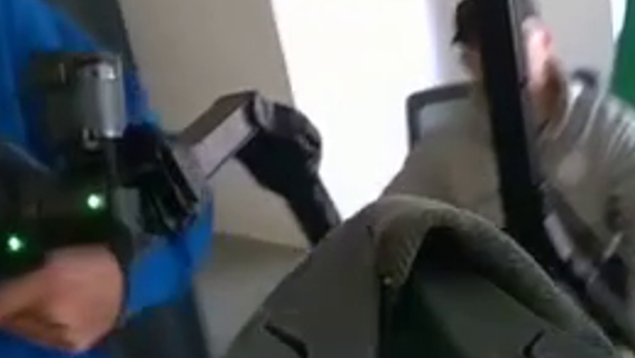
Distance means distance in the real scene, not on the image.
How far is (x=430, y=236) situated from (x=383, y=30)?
3486 millimetres

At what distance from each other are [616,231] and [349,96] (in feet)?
6.326

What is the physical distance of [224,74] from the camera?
3.492 m

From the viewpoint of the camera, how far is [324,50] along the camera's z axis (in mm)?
3357

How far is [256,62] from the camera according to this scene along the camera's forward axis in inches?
133.53

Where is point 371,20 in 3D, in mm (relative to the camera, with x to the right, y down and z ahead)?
(238, -704, 3468)

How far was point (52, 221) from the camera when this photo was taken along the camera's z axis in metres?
0.514

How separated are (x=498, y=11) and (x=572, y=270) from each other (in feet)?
0.886

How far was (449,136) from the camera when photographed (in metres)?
1.762

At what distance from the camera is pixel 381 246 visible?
0.097 m

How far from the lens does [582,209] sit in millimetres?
1668

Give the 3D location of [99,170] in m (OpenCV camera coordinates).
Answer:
(-0.145, -0.007, 0.528)

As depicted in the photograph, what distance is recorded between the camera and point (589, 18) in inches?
146.37

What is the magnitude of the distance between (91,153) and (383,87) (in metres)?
3.069

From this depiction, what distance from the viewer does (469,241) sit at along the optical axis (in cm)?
10.0

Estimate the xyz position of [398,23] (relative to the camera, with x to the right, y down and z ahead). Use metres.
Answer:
(0.365, -0.708, 3.546)

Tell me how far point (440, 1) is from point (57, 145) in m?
3.331
